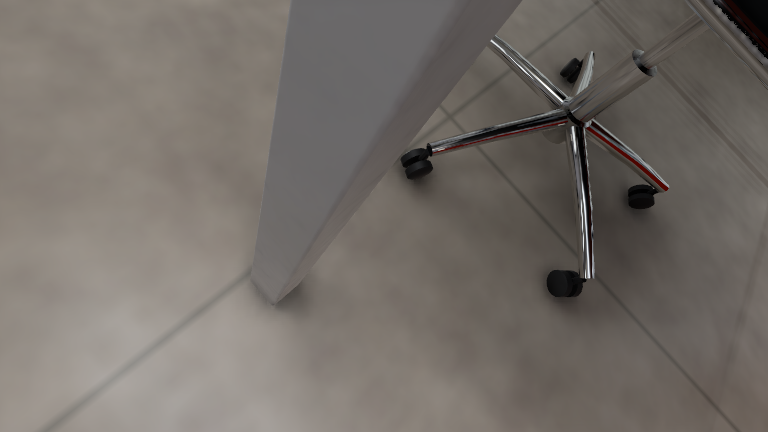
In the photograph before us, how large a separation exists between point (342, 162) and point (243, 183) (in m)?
0.46

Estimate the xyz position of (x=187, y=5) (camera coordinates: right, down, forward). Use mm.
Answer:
(-341, -365, 640)

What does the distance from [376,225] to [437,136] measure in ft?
0.79

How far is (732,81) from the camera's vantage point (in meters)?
1.30

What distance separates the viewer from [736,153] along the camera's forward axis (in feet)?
3.71

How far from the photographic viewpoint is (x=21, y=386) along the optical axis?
40.3cm

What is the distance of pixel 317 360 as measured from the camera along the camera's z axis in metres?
0.52

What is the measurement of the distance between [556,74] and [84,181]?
1.01 meters

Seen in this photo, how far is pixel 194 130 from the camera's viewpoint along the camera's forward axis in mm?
568

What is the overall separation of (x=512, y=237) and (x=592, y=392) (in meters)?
0.30

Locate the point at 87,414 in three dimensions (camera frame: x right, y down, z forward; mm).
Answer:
(-332, 222, 414)

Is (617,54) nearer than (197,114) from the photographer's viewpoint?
No

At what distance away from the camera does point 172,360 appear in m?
0.46

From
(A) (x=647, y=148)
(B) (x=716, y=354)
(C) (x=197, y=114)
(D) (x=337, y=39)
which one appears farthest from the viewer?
(A) (x=647, y=148)

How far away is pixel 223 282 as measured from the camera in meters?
0.51

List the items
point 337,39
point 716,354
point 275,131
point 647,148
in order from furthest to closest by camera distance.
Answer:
point 647,148, point 716,354, point 275,131, point 337,39

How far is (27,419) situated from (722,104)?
5.896 feet

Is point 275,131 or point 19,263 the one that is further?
point 19,263

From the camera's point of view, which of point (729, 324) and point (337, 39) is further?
point (729, 324)

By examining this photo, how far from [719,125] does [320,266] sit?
1.34 meters

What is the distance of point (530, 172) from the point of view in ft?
2.60

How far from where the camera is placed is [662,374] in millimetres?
725

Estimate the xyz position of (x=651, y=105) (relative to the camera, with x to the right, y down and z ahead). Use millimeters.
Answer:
(765, -316, 1056)
